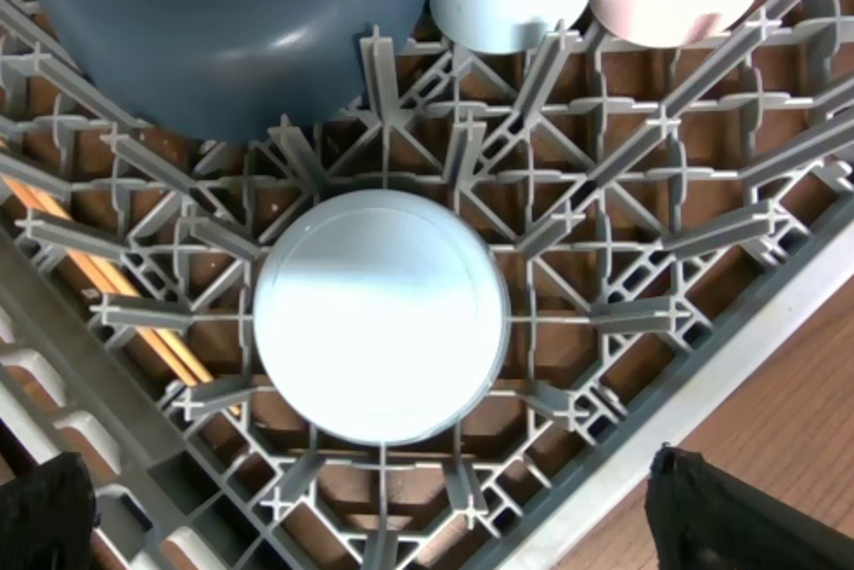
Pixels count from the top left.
**Please report the left/right offset of the white cup at (496, 19) from the gripper. (in m)**
right 0.060 metres

**How much further along its pointing direction must the tool tip go to reach the level of the white cup at (496, 19) (m)?**
roughly 0.205 metres

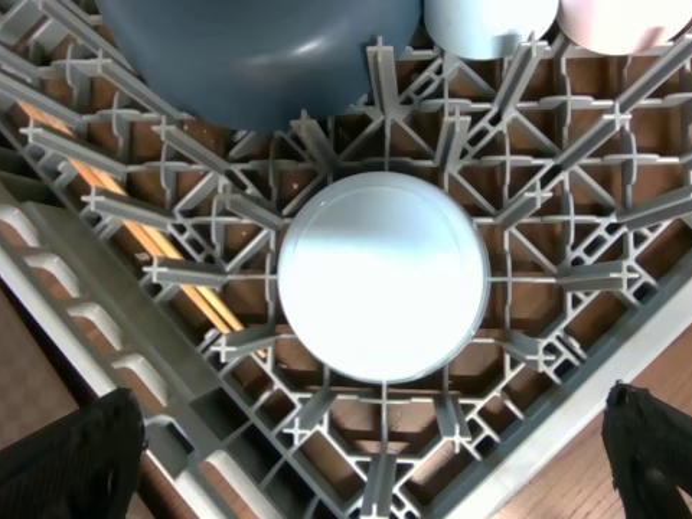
**Please report the left/right offset of the white cup at (477, 28) from the gripper. (in m)**
right 0.060 metres

**How much further along its pointing direction must the tool tip go to reach the level of the white cup at (477, 28) (m)?**
roughly 0.206 metres

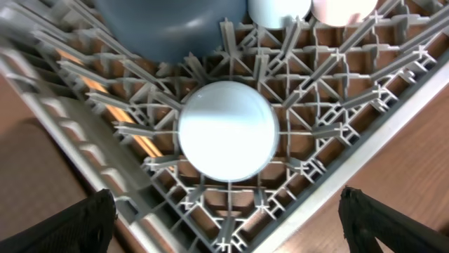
**Please report the left/right offset of the white cup at (228, 126) from the gripper. (in m)**
right 0.005 metres

**How much further along its pointing direction must the tool tip go to reach the level of the white cup at (228, 126) (m)?**
roughly 0.136 metres

